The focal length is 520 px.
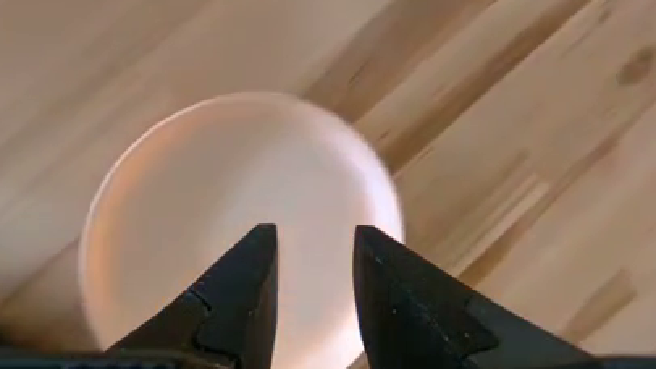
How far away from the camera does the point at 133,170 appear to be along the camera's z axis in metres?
0.28

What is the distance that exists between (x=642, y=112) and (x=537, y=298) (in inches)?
6.20

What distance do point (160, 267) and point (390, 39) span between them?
195 millimetres

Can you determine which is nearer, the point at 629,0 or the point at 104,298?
the point at 104,298

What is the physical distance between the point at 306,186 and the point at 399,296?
9.58 inches

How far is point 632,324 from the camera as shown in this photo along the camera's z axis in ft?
1.44

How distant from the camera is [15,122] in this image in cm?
25.8

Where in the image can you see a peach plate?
[223, 212]

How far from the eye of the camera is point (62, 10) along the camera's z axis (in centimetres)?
25.6

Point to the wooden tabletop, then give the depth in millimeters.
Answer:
(530, 73), 365 millimeters

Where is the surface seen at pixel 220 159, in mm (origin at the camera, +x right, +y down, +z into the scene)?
(-63, -15, 300)

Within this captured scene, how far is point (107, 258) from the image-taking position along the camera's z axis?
0.940 feet

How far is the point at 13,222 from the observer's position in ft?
0.87

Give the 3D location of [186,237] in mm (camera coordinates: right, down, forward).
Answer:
(-83, 31, 301)

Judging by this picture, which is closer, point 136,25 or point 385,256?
point 385,256

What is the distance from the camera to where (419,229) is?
35.5 centimetres

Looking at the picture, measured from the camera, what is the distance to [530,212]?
1.264 ft

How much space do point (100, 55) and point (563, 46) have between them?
302 mm
